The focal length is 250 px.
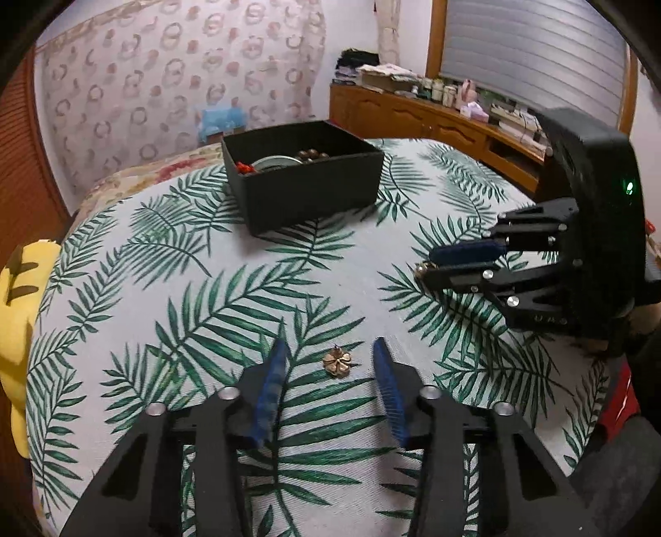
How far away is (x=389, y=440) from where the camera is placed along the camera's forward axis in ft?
0.35

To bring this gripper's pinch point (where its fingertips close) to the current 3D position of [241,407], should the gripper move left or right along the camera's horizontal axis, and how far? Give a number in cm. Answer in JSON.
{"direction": "left", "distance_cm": 2.9}

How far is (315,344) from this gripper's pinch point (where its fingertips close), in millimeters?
15

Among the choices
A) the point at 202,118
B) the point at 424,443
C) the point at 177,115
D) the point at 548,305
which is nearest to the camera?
the point at 424,443

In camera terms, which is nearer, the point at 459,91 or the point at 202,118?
the point at 459,91

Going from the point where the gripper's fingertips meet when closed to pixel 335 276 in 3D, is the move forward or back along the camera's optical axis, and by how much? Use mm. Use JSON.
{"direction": "forward", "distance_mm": 46}

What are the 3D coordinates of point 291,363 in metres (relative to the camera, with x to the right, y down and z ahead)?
(-0.021, 0.045, 0.134)

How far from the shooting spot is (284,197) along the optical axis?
0.19 m

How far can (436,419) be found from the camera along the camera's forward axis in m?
0.06

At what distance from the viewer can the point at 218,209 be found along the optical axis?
228 mm

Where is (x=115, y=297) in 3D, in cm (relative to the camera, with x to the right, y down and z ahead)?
(-17.4, 1.3, 15.1)

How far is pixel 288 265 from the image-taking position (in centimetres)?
18.2

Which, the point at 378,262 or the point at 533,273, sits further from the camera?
the point at 378,262

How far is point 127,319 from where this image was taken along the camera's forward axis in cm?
14.1

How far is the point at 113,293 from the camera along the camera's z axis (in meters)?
0.15

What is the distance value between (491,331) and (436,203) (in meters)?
0.16

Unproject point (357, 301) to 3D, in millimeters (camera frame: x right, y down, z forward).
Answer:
(18, 13, 164)

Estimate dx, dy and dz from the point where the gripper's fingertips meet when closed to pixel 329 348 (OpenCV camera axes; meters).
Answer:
(0.000, 0.003, 0.010)

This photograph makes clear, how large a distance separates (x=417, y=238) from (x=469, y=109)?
1.39 meters

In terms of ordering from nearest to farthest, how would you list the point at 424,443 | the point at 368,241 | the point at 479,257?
1. the point at 424,443
2. the point at 479,257
3. the point at 368,241

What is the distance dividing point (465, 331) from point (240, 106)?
215.7cm

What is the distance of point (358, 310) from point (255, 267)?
0.264 feet

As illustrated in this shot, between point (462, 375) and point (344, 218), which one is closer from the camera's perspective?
point (462, 375)

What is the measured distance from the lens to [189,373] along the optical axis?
0.12 metres

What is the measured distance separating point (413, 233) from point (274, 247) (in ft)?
0.40

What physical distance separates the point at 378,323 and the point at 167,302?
0.478 ft

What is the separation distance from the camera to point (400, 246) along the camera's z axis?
201mm
